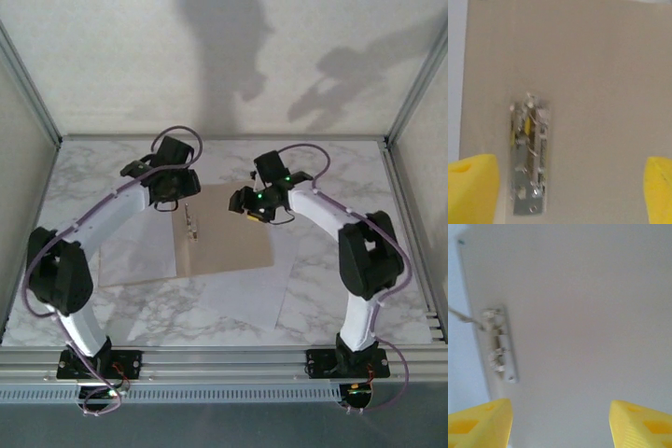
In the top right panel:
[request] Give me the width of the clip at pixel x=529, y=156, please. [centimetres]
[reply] roughly 3 centimetres
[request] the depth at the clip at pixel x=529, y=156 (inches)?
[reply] Maybe 10 inches.
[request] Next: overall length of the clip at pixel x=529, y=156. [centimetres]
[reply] around 11 centimetres
